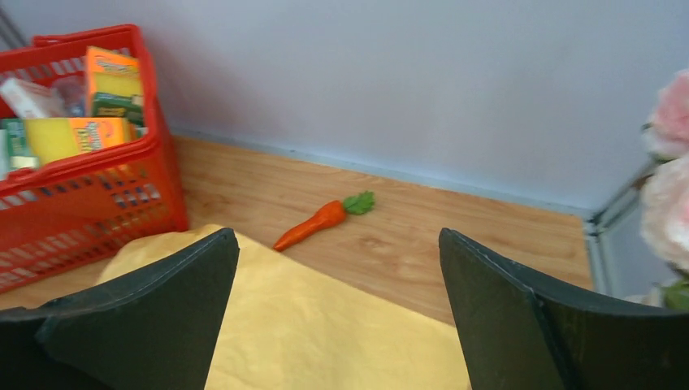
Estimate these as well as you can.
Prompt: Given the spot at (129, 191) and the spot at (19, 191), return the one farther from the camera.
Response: The spot at (129, 191)

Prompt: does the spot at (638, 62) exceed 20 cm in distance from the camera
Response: Yes

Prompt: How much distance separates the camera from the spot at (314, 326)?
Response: Around 52 cm

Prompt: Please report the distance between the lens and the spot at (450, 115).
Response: Around 58 cm

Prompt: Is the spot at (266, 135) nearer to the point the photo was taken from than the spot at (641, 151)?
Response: No

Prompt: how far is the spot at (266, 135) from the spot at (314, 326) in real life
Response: Around 41 cm

